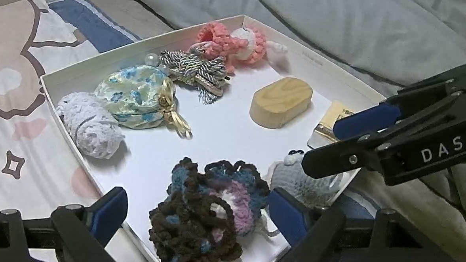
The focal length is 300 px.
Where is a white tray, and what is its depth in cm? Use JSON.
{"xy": [335, 71], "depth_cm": 35.3}
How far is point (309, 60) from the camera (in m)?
0.378
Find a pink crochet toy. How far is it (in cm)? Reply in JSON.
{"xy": [233, 40], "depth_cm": 36.4}
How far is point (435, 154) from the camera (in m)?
0.103
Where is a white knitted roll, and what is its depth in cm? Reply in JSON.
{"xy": [90, 125], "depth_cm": 23.9}
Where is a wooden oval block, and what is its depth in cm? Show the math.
Location: (280, 102)
Opposite edges: (268, 84), (292, 120)
Apparent size = sqrt((292 - 268)^2 + (120 - 84)^2) = 43 px
Physical size: about 4.9 cm
Depth = focal length * physical size / apparent size = 300 * 4.9 / 43 = 34.2 cm
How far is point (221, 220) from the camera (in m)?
0.175
